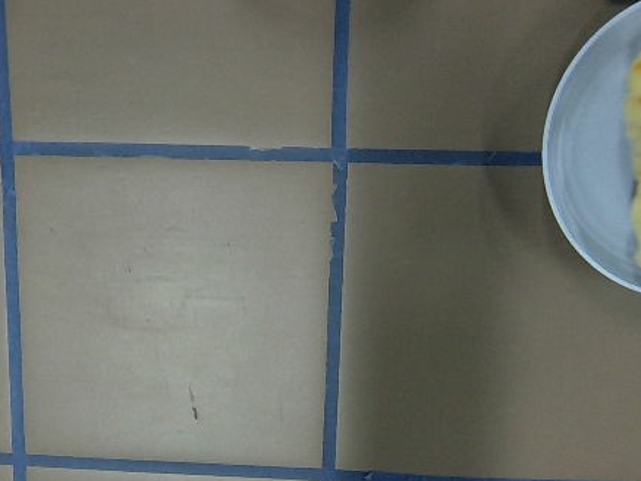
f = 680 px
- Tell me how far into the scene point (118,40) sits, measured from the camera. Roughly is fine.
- I'd estimate 473 millimetres.
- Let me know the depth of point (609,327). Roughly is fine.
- Around 496 millimetres.
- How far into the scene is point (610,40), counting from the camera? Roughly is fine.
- The camera is 455 millimetres from point (610,40).
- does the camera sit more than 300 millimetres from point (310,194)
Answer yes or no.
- yes
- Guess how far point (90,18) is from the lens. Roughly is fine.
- Close to 471 millimetres.
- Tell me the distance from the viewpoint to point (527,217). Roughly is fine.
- Somewhere near 488 millimetres.
